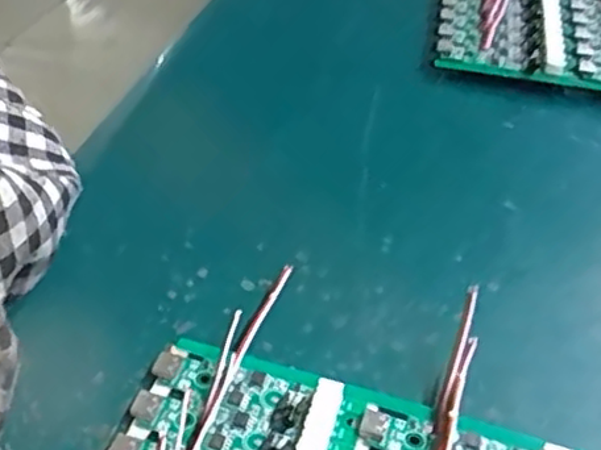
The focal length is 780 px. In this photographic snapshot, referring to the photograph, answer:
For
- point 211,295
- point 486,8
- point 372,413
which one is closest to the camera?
point 372,413

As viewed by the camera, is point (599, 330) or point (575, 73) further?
point (575, 73)

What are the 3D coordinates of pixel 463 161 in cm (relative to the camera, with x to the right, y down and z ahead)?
(6.5, -2.5, 32.6)

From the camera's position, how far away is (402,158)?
323mm

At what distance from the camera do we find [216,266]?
0.27m

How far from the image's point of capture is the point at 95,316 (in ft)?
0.82

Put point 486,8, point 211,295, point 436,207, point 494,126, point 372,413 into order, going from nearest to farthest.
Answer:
point 372,413 → point 211,295 → point 436,207 → point 494,126 → point 486,8

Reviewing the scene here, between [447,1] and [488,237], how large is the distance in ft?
0.56

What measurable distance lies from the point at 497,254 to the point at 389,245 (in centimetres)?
3.7

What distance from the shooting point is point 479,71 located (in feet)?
1.22

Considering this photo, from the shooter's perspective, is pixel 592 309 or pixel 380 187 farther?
pixel 380 187

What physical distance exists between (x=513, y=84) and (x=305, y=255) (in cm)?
14.9

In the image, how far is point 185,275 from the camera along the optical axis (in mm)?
264

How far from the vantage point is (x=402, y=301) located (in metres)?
0.26

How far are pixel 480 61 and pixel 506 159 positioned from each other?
0.07 m

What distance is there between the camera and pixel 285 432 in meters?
0.21

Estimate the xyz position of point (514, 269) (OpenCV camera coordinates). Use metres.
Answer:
(0.074, 0.016, 0.280)

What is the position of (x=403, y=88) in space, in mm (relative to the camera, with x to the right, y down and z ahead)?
(46, -61, 370)

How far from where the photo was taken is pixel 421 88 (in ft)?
1.21

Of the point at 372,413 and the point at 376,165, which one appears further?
the point at 376,165

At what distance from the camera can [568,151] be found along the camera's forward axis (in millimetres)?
338

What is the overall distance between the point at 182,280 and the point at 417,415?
9.0cm

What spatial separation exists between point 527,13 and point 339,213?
0.557 ft
